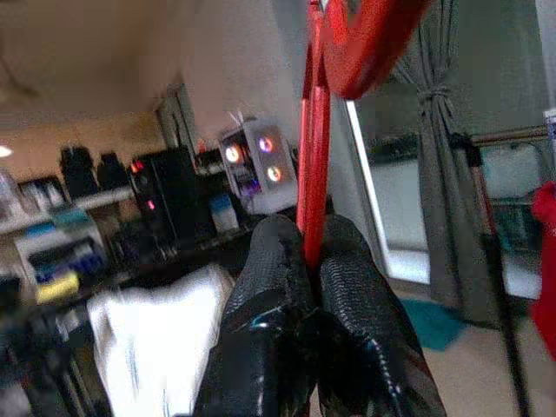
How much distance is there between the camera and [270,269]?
63 mm

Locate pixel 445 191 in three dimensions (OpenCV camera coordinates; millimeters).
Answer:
(570, -43, 1186)

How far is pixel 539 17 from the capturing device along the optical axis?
1.02 meters

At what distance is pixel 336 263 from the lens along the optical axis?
6.7cm

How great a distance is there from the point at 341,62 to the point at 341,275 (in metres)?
0.04

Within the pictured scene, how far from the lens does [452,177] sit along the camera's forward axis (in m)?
1.15

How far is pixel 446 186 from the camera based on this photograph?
3.875 feet

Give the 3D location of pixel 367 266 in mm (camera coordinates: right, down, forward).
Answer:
(17, 12, 66)

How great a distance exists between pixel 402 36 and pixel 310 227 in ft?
0.12

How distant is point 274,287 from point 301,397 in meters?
0.02

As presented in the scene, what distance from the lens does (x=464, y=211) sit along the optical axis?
1.14 meters

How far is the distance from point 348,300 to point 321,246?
0.048 feet

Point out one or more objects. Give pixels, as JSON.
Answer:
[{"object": "red hanger", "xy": [316, 131]}]

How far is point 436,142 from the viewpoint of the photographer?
1.22 m

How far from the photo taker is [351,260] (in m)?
0.07
